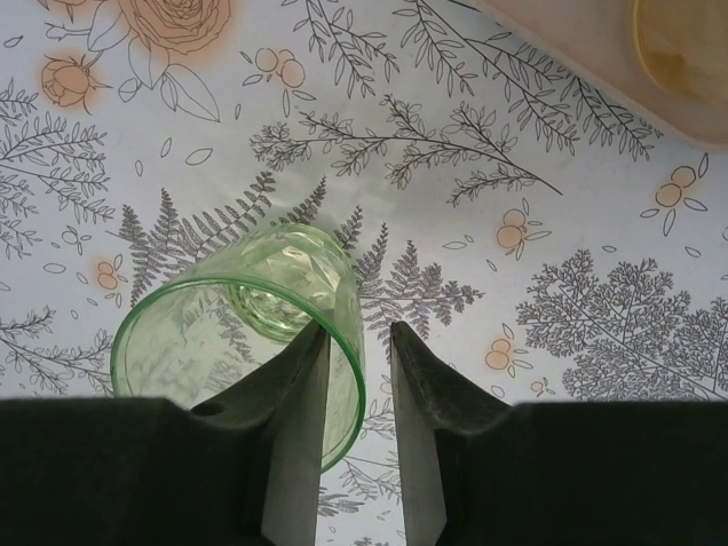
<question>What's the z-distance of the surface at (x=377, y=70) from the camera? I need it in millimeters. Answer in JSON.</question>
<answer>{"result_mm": 162}</answer>
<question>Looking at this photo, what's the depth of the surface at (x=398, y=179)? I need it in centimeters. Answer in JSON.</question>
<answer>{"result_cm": 17.7}</answer>
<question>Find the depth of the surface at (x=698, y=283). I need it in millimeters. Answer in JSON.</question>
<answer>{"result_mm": 185}</answer>
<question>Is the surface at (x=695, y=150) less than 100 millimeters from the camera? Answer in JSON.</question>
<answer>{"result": false}</answer>
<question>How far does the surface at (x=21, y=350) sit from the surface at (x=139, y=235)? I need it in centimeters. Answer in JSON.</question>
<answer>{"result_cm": 9.8}</answer>
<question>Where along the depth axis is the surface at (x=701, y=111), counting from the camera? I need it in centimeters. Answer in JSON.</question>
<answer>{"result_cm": 15.3}</answer>
